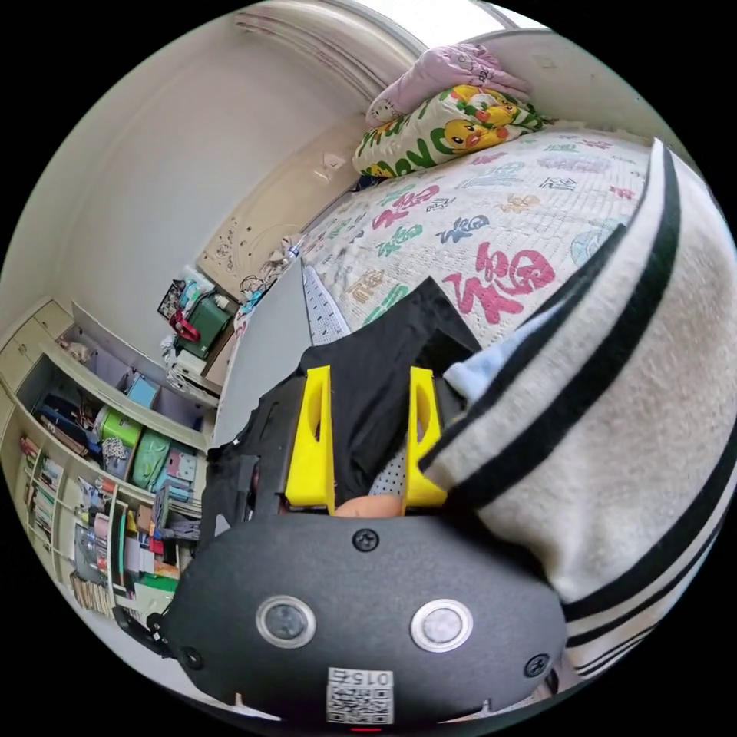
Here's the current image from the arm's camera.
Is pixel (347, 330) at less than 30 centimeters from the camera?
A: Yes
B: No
B
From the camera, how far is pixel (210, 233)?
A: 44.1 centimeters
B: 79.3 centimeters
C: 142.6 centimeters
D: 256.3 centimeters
C
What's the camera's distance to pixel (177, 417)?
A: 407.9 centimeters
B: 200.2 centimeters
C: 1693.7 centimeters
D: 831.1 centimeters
B
